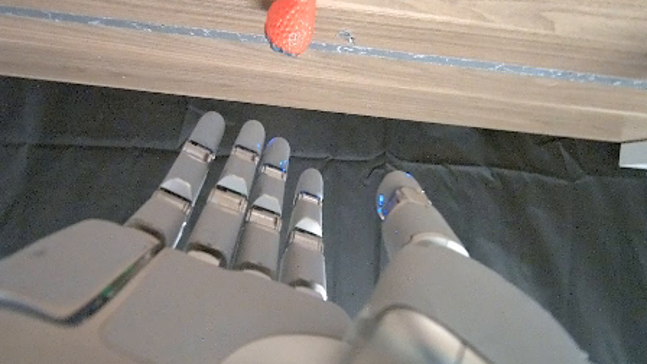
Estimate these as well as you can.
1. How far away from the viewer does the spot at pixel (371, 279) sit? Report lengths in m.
around 0.647 m
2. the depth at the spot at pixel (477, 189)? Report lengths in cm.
around 69.5 cm
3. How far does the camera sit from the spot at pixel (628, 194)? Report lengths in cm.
around 74.6 cm
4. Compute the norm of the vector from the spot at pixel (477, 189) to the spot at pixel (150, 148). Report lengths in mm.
around 644 mm
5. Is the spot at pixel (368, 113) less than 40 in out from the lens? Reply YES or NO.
YES
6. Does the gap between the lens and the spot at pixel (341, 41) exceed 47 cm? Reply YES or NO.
NO
